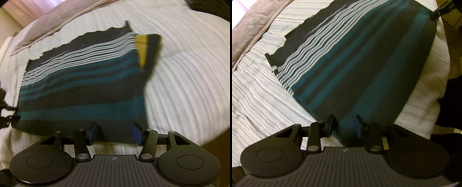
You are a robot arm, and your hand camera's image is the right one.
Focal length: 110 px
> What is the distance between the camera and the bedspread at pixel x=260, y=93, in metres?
0.186 metres
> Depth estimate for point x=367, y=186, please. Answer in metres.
0.034 metres
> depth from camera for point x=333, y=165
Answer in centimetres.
4.7 centimetres
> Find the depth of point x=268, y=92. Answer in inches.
7.4 inches
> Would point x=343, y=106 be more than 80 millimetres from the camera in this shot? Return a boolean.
true
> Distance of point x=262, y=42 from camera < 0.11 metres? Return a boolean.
false
